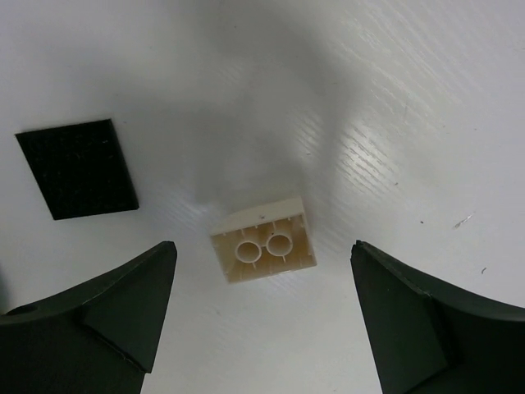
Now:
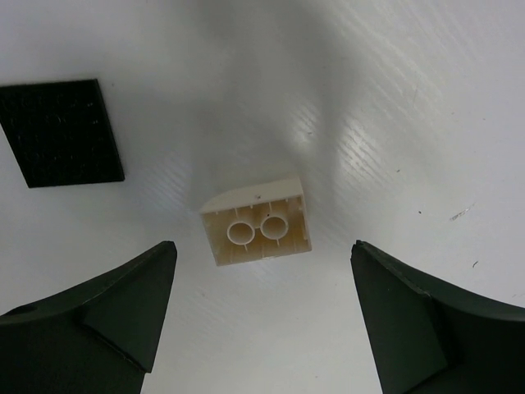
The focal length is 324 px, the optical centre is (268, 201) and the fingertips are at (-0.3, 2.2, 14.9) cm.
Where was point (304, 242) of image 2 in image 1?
[309, 257]
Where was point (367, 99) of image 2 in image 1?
[360, 119]
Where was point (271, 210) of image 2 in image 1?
[275, 229]
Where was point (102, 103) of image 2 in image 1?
[115, 140]
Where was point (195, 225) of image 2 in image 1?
[206, 246]
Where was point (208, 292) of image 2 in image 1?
[221, 309]
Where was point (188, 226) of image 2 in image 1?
[199, 248]
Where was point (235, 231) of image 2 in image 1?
[242, 251]
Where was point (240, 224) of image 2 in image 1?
[247, 244]
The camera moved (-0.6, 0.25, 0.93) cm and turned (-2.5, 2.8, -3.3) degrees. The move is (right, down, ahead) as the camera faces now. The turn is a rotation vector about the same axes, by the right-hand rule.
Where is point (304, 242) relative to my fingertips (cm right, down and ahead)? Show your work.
Match in image 1: (309, 257)
Lens distortion: small
Corrected for the turn = (309, 257) rotated by (2.5, -2.8, 3.3) degrees = (290, 244)
Parallax in x = 290 - 304 = -14 px
Pixels from centre = 290 - 268 = 22 px
Depth = (focal length × move right - pixels from centre × move ahead) / parallax = (324 × (-0.6) - 22 × 0.93) / (-14) = (-194.4 - 20.46) / (-14) = -214.86 / (-14) = 15.3 cm
Right of the camera = (x - centre x) × depth / focal length = (304 - 268) × 15.3 / 324 = 1.7 cm
Down from the camera = (y - centre y) × depth / focal length = (242 - 201) × 15.3 / 324 = 1.9 cm
From the fingertips = (right, down, depth) - fingertips = (1.7, 1.9, 15.3) - (-0.3, 2.2, 14.9) = (2.0, -0.3, 0.4) cm
Between the fingers? yes
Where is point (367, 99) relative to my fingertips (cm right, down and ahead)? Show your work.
Match in image 1: (360, 119)
Lens distortion: small
Corrected for the turn = (360, 119) rotated by (2.5, -2.8, 3.3) degrees = (349, 110)
Parallax in x = 349 - 367 = -18 px
Pixels from centre = 349 - 268 = 81 px
Depth = (focal length × move right - pixels from centre × move ahead) / parallax = (324 × (-0.6) - 81 × 0.93) / (-18) = (-194.4 - 75.33) / (-18) = -269.73 / (-18) = 15.0 cm
Right of the camera = (x - centre x) × depth / focal length = (367 - 268) × 15.0 / 324 = 4.6 cm
Down from the camera = (y - centre y) × depth / focal length = (99 - 201) × 15.0 / 324 = -4.7 cm
From the fingertips = (right, down, depth) - fingertips = (4.6, -4.7, 15.0) - (-0.3, 2.2, 14.9) = (4.9, -6.9, 0.1) cm
Between the fingers? no
